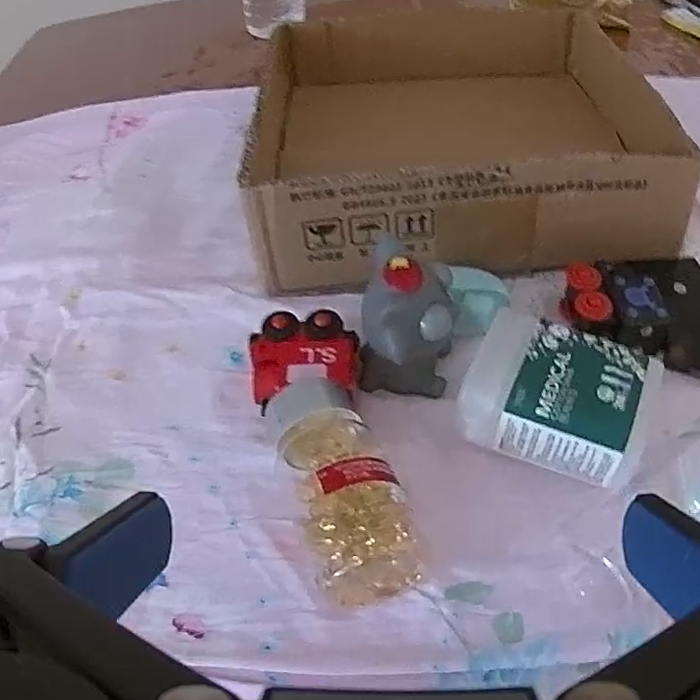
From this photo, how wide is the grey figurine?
4.1 cm

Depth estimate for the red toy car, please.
32.8 cm

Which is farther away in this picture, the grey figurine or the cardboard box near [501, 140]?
the cardboard box

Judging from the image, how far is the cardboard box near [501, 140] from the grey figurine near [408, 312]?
22.9 cm

